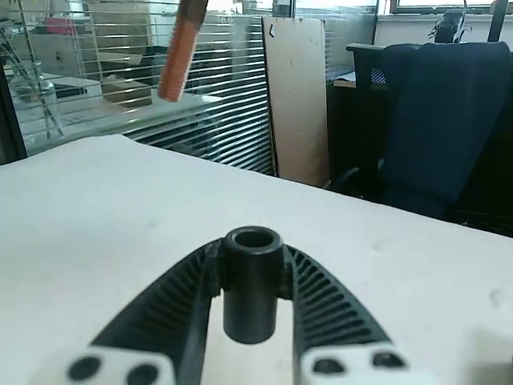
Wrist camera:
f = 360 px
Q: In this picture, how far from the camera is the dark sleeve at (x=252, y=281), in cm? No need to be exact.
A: About 12 cm.
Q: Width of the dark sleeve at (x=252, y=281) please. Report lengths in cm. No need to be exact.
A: Around 2 cm across.
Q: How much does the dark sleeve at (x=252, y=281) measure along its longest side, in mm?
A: Looks like 43 mm.
